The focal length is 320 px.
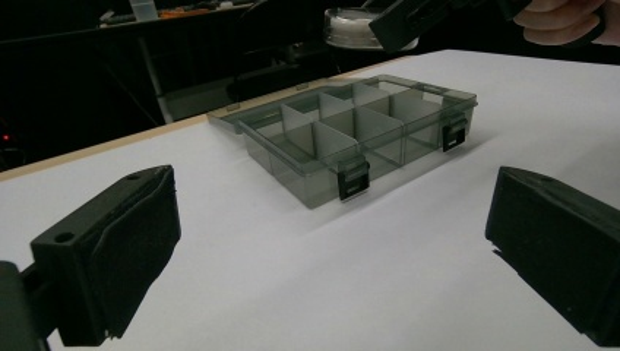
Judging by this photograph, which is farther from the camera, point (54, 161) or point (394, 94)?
point (54, 161)

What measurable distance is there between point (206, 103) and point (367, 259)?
5.270 ft

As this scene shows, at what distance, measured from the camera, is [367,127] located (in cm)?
30.7

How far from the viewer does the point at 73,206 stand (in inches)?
11.22

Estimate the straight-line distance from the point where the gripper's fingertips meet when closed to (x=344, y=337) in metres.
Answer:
0.085

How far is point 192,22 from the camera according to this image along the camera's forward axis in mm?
1162

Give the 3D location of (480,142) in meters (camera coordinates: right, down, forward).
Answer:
(0.170, -0.033, 0.315)

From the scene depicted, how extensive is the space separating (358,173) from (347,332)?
0.388 ft

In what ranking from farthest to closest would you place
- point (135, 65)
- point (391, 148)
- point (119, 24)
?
point (135, 65)
point (119, 24)
point (391, 148)

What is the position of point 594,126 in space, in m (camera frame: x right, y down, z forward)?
(0.289, -0.050, 0.320)

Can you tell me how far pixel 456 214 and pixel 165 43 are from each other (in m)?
1.739

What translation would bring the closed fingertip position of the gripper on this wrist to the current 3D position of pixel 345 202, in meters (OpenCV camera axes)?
(0.019, 0.014, 0.138)

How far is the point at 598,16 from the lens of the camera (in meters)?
0.205

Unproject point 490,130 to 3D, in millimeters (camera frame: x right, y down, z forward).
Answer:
(191, -48, 334)

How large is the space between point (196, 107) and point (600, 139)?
161.7 cm

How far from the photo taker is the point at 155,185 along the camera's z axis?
7.7cm

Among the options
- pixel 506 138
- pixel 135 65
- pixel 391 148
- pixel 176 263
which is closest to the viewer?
pixel 176 263

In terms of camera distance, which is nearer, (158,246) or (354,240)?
(158,246)

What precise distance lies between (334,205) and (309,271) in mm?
68

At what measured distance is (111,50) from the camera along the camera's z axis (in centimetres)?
146.4

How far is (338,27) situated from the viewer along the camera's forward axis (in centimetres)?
20.2

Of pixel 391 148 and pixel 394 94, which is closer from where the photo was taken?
pixel 391 148

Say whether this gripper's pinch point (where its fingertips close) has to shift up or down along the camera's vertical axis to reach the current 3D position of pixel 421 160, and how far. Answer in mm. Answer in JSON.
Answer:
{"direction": "up", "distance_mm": 22}

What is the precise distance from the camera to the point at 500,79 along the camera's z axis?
0.483 m

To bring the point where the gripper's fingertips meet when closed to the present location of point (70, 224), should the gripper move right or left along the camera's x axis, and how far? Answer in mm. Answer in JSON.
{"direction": "left", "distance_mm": 53}

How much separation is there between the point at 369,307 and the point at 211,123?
0.333 m

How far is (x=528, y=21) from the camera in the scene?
0.695 feet
